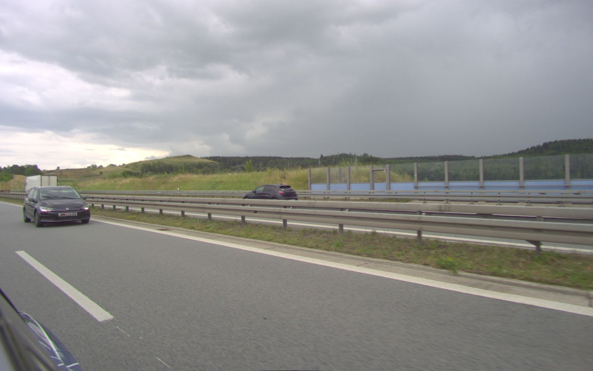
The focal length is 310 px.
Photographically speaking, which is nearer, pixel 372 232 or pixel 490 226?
pixel 490 226

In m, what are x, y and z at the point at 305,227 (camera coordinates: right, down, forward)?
(0.45, 1.36, 10.15)

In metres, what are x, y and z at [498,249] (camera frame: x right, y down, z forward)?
(3.89, 1.20, 5.80)

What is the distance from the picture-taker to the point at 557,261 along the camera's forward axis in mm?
4936

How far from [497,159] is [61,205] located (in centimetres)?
2395

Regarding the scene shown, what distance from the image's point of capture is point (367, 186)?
77.6 ft

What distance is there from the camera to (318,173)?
3110cm

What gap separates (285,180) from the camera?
108 feet

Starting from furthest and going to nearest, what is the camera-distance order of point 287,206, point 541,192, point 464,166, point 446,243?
point 464,166
point 541,192
point 287,206
point 446,243

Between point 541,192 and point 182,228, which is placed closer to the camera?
point 182,228

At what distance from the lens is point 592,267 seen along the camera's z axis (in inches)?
182

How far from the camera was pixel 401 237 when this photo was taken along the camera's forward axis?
7378 mm

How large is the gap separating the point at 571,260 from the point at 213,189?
38.1 metres

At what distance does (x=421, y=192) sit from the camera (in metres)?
19.8

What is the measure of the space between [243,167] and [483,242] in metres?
46.6

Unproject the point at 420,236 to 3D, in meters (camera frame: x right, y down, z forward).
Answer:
(3.28, 1.29, 7.87)

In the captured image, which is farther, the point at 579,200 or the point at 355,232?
the point at 579,200

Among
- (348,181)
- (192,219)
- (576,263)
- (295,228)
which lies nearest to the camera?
(576,263)

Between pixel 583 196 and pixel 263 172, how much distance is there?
91.6 ft

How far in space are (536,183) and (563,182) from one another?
3.66 feet

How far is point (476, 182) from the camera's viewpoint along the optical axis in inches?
741

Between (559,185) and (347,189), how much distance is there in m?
12.8

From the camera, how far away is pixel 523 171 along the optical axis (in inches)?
678
